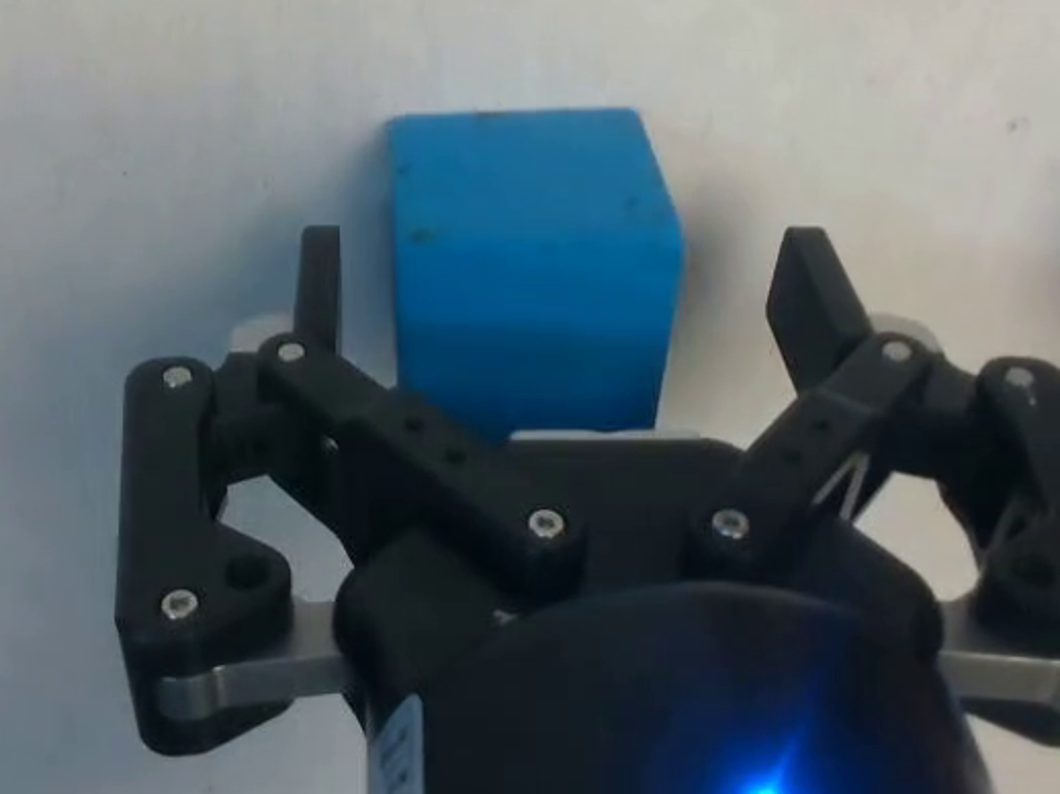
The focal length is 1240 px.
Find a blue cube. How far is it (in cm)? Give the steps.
Location: (539, 236)
Edge pixels: (396, 279), (680, 269)
Apparent span = √((680 - 396)² + (279 - 269)²) = 284 px
Real span ≈ 5.0 cm
Distance = focal length × real span / apparent span = 1240 × 5.0 / 284 = 21.8 cm
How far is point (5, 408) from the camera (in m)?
0.29
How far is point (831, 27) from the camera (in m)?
0.24
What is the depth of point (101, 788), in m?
0.39
